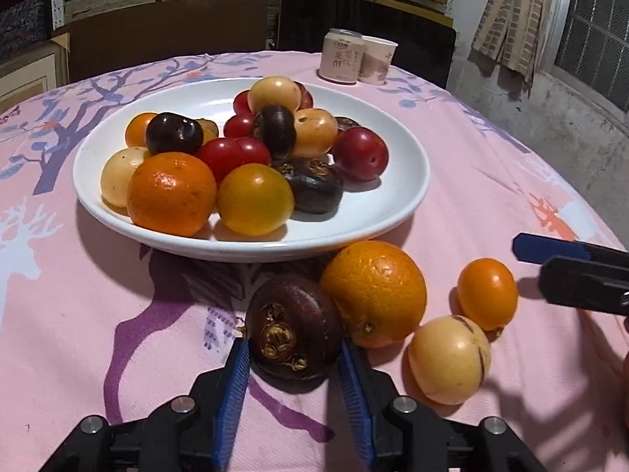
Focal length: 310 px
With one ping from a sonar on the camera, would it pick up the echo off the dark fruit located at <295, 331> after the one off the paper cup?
no

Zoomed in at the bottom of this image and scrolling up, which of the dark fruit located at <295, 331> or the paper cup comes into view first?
the dark fruit

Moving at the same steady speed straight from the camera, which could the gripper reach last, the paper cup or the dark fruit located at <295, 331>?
the paper cup

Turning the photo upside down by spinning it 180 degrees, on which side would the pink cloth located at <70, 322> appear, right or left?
right

